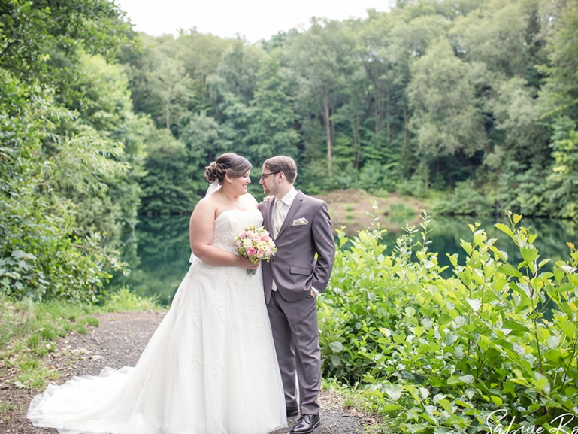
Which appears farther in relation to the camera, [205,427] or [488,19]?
[488,19]

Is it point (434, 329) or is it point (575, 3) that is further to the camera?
point (575, 3)

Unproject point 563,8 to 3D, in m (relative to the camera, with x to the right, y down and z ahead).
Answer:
(17.16, -13.03, 31.38)

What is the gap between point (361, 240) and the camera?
20.3 feet

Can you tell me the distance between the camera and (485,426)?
2.77 meters

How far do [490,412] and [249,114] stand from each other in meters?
42.9

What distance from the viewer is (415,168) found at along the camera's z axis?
4317 cm

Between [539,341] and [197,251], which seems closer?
[539,341]

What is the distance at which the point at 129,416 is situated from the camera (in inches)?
156

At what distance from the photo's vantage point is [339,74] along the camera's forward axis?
44.8 meters

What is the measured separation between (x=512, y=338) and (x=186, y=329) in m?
2.29

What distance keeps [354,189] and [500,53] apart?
1500 cm

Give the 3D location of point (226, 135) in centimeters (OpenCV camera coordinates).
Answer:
(-550, -716, 4399)

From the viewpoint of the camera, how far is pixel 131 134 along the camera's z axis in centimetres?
2306

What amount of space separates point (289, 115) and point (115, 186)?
2570 centimetres

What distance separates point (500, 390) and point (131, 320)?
5803 millimetres

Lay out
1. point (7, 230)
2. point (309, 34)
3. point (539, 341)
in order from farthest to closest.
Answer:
1. point (309, 34)
2. point (7, 230)
3. point (539, 341)

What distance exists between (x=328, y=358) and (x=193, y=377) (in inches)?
78.2

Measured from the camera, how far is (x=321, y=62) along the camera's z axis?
4357cm

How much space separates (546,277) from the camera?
9.60 ft

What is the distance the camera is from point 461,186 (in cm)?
3781

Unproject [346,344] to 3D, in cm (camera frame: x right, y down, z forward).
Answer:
(61, 137, 542)

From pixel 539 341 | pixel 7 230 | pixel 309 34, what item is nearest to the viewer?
pixel 539 341
